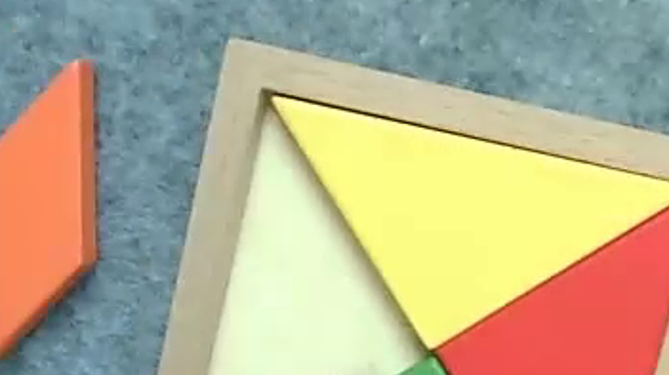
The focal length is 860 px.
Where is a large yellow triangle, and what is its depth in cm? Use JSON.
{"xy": [469, 217], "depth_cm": 19.0}
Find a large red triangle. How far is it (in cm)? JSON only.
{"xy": [574, 349], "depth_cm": 19.1}
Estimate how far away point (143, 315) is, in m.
0.208
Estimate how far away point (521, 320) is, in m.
0.191
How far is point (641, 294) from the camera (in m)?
0.188
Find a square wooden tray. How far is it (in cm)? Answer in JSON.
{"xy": [202, 267], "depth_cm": 20.1}
